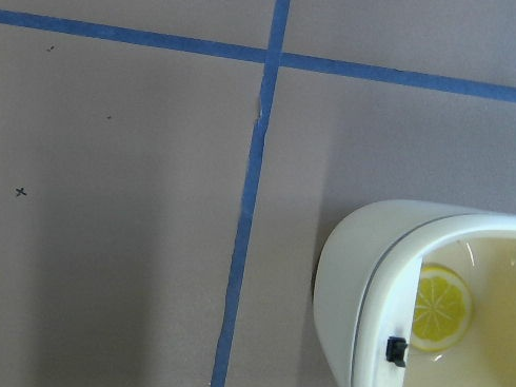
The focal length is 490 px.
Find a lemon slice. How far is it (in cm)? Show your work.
Position in the image: (438, 307)
Edges: (437, 351), (449, 269)
Size in the image = sqrt((449 - 437)**2 + (351 - 269)**2) = 83 px
Physical size ~ 6.0 cm
Depth = focal length * physical size / size in the image = 490 * 6.0 / 83 = 35.4 cm
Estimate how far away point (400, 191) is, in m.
0.352
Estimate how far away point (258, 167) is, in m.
0.354
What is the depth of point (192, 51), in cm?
35.0
